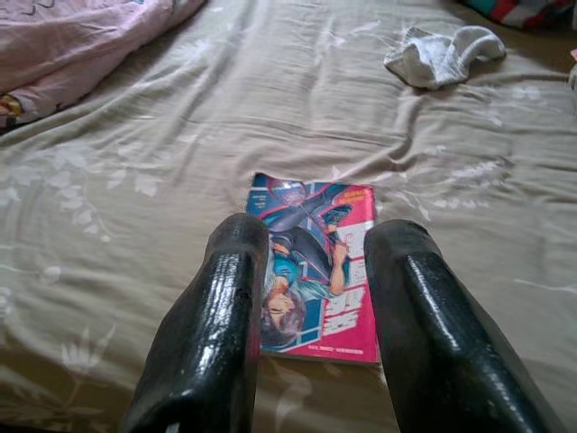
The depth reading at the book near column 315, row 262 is 381 millimeters.
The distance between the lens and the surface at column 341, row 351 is 324 millimeters.
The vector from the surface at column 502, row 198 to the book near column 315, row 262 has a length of 267 millimeters.
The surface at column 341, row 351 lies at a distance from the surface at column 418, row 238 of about 268 millimeters.
